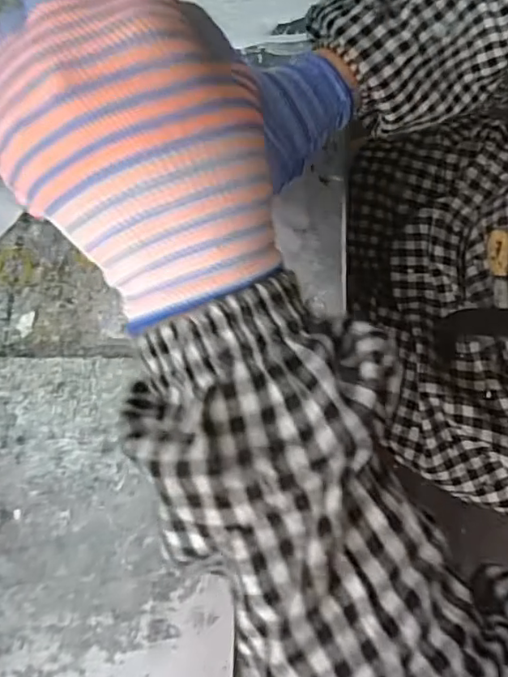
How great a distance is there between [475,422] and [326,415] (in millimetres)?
324

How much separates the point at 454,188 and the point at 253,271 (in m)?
0.366

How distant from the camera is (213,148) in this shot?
0.174 metres

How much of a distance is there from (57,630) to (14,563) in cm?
5.3

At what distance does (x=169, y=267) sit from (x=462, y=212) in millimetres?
375

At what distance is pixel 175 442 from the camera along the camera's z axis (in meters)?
0.186

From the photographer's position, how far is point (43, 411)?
44.5 centimetres

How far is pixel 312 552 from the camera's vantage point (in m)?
0.181

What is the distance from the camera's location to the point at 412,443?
49.8 cm

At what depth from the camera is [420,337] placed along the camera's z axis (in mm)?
481

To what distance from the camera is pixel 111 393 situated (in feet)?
1.443

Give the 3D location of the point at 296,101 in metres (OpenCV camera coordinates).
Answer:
(0.024, -0.134, 0.287)

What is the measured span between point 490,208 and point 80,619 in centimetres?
44.1

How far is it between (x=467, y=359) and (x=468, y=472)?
0.094 metres

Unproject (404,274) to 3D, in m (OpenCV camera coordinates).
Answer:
(0.147, -0.067, 0.514)

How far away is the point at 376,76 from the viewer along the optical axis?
0.290 meters

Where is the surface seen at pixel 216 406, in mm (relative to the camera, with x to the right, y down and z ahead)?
(-10, 18, 190)

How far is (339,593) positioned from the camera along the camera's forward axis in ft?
0.628
